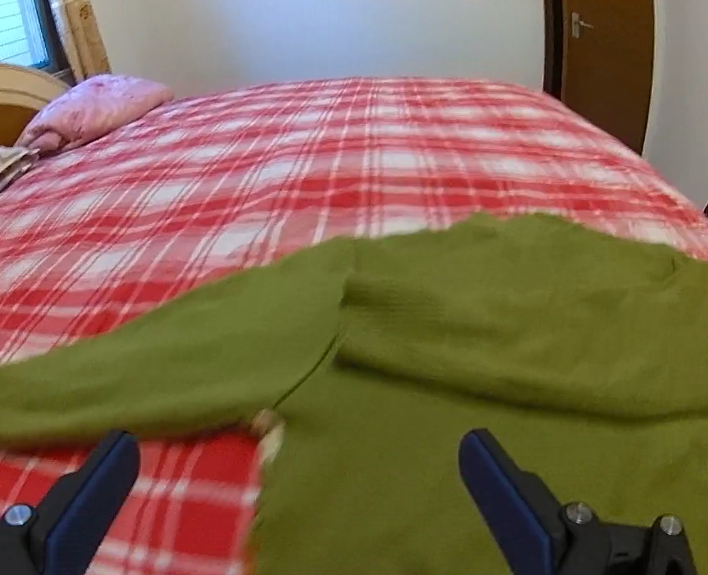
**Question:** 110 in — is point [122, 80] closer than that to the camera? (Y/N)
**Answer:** Y

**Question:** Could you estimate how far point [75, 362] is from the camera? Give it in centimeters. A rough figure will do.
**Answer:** 24 cm

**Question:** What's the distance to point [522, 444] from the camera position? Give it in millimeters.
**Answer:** 187 mm

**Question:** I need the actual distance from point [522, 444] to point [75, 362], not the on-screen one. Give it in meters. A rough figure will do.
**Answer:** 0.32 m

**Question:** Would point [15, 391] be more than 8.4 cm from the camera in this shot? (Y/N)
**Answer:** Y

